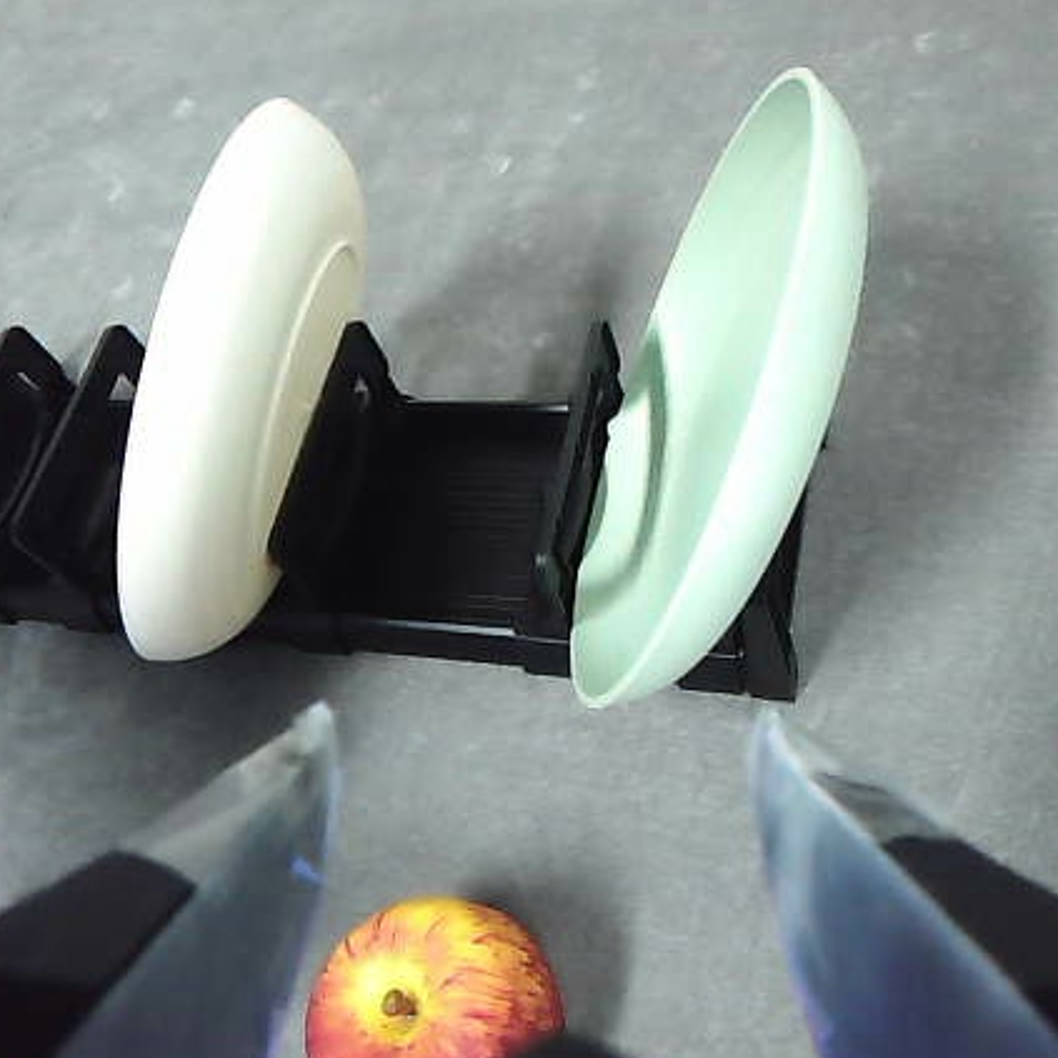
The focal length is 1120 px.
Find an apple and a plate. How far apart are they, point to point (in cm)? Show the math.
Apple: at (436, 989), depth: about 31.4 cm
Plate: at (736, 276), depth: about 39.4 cm
Offset in the image plane: about 23.7 cm
Depth offset = 39.4 - 31.4 = 8.0 cm
Distance = sqrt(offset in the image plane^2 + depth offset^2) = sqrt(23.7^2 + 8.0^2) = 25.0 cm
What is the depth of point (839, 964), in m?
0.10
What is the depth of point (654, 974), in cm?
36.3
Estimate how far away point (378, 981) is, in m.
0.32
